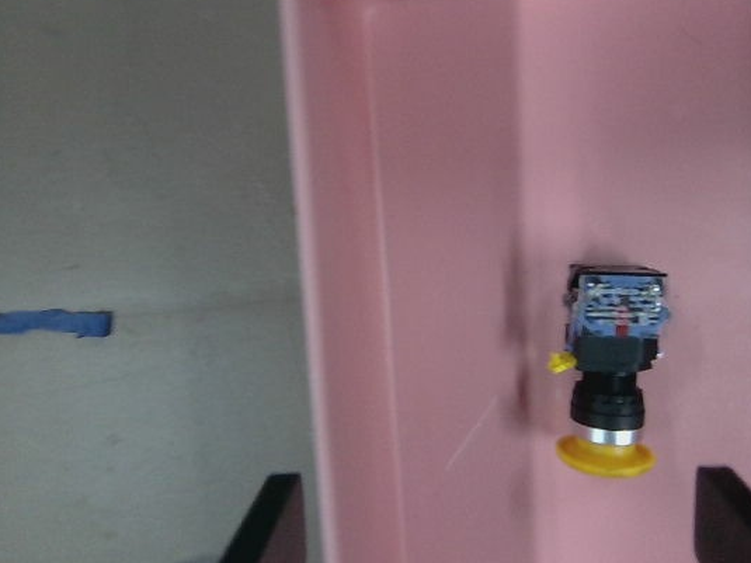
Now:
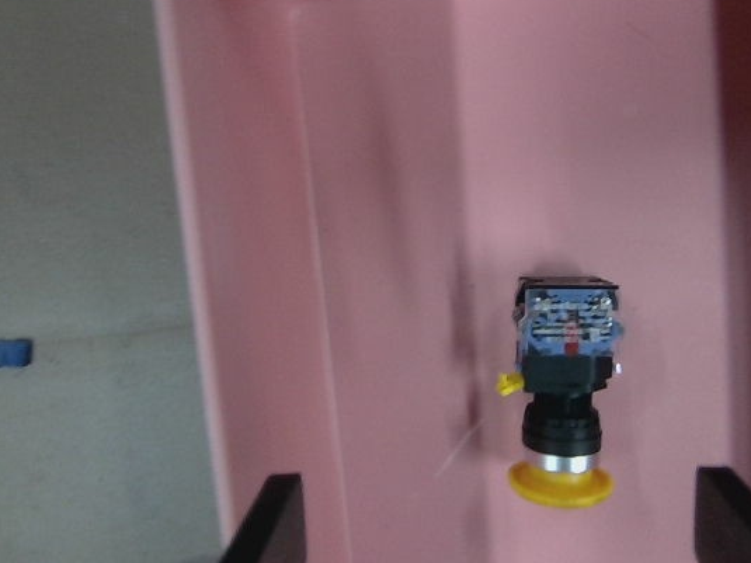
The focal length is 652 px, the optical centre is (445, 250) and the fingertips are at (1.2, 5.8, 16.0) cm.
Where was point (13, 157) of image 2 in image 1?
[101, 142]
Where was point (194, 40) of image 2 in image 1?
[309, 40]
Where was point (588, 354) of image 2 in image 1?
[637, 336]
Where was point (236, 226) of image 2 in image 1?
[333, 211]
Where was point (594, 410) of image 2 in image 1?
[638, 389]
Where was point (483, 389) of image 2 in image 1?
[532, 367]
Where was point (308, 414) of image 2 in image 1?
[374, 386]
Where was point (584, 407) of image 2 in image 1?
[630, 386]
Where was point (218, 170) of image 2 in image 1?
[322, 160]
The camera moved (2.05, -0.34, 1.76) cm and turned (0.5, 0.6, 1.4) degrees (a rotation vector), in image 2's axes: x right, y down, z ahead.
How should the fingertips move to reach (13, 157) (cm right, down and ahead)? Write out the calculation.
In image 1: (101, 142)
Lens distortion: small
Without the rotation = (101, 142) rotated by (-0.5, -0.6, -1.4) degrees = (90, 156)
Disparity in x = 90 − 13 = 77 px
Pixels from centre = 90 − 445 = -355 px
Depth = (focal length × move right − pixels from centre × move ahead) ÷ disparity = (652 × 2.05 − (-355) × 1.76) ÷ 77 = (1336.6 − (-624.8)) ÷ 77 = 1961.4 ÷ 77 = 25.5 cm
Right of the camera = (x − centre x) × depth ÷ focal length = (13 − 445) × 25.5 ÷ 652 = -16.9 cm
Down from the camera = (y − centre y) × depth ÷ focal length = (157 − 250) × 25.5 ÷ 652 = -3.6 cm
From the fingertips = (right, down, depth) − fingertips = (-16.9, -3.6, 25.5) − (1.2, 5.8, 16.0) = (-18.1, -9.4, 9.5) cm
Would the fingertips close on that exact spot? no
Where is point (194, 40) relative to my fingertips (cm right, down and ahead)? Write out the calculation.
In image 1: (309, 40)
Lens distortion: small
Without the rotation = (309, 40) rotated by (-0.5, -0.6, -1.4) degrees = (297, 49)
Disparity in x = 297 − 194 = 103 px
Pixels from centre = 297 − 445 = -148 px
Depth = (focal length × move right − pixels from centre × move ahead) ÷ disparity = (652 × 2.05 − (-148) × 1.76) ÷ 103 = (1336.6 − (-260.48)) ÷ 103 = 1597.08 ÷ 103 = 15.5 cm
Right of the camera = (x − centre x) × depth ÷ focal length = (194 − 445) × 15.5 ÷ 652 = -6.0 cm
Down from the camera = (y − centre y) × depth ÷ focal length = (40 − 250) × 15.5 ÷ 652 = -5.0 cm
From the fingertips = (right, down, depth) − fingertips = (-6.0, -5.0, 15.5) − (1.2, 5.8, 16.0) = (-7.2, -10.8, -0.5) cm
Would the fingertips close on that exact spot? no
